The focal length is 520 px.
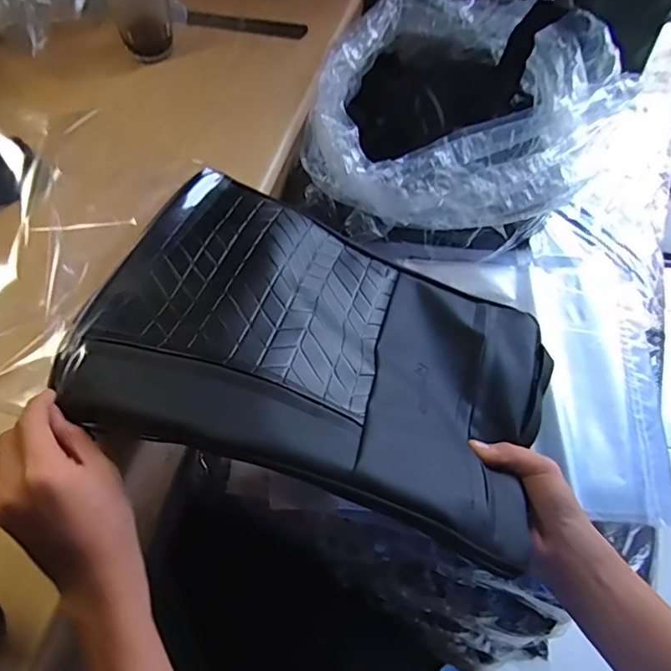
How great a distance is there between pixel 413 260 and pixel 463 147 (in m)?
0.136

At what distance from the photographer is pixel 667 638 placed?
349mm

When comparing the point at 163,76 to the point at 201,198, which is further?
the point at 163,76

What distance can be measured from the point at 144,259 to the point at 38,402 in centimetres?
14.6

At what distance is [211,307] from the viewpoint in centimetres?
38.4

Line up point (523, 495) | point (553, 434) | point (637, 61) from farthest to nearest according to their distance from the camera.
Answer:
1. point (637, 61)
2. point (553, 434)
3. point (523, 495)

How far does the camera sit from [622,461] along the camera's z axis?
1.757ft

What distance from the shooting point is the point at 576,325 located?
2.031 feet

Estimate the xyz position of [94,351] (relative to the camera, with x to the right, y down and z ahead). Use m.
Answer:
(-0.167, 0.012, 0.350)

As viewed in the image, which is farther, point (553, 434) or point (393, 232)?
point (393, 232)

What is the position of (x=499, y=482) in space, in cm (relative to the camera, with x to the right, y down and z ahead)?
(12.0, 10.9, 37.7)

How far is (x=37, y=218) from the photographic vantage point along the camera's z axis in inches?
18.23

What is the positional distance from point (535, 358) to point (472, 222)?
0.205 m

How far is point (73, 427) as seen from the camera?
325 mm

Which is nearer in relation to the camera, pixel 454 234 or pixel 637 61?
pixel 454 234

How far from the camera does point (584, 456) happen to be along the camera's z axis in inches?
20.99

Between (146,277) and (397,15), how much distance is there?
515 mm

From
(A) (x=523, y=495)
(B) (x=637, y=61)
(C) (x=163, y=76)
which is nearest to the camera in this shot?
(A) (x=523, y=495)

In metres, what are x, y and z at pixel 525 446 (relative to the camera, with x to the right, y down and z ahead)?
(0.151, 0.090, 0.416)

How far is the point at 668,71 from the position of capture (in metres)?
2.264

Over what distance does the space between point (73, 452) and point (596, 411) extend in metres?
0.504

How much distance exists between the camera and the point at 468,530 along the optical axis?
0.316 m

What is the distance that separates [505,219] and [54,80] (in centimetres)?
51.5
